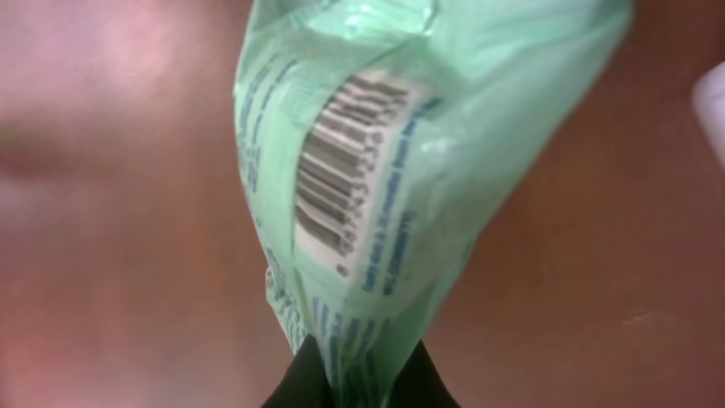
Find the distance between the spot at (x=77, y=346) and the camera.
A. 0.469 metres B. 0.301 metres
B.
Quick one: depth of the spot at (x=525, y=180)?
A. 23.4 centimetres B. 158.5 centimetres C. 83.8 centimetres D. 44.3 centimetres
A.
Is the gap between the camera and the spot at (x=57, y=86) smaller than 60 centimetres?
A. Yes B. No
A.
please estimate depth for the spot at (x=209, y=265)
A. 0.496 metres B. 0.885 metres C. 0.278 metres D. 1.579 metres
C.
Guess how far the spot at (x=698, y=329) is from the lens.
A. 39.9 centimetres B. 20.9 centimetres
B.
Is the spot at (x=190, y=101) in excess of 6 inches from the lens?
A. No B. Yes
B.
